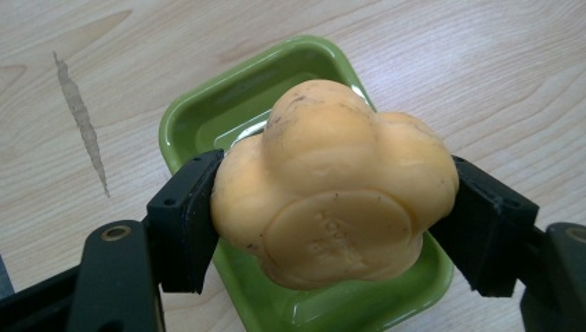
[request] Tell me the distance between the green soap dish at (209, 116) and the flower-shaped orange soap at (332, 187). Report lengths in cm. Tell me briefly.
[reply] Around 10.3 cm, point to point.
[request] What's the camera's distance to point (547, 126)? Report lengths in cm. Answer in a sentence.
[reply] That's 15.8 cm.
[request] What's the range from the camera to the green soap dish at (209, 116)? Report lengths in cm. Tell me briefly.
[reply] Looks like 14.9 cm.
[request] how far away is the flower-shaped orange soap at (332, 187) from the camera in this shot
Report lengths in cm. Answer in a sentence.
[reply] It's roughly 6.3 cm from the lens.
[request] Please tell me whether point (177, 256) or point (39, 174) is farther from the camera. Answer in a sentence.
[reply] Point (39, 174) is farther.
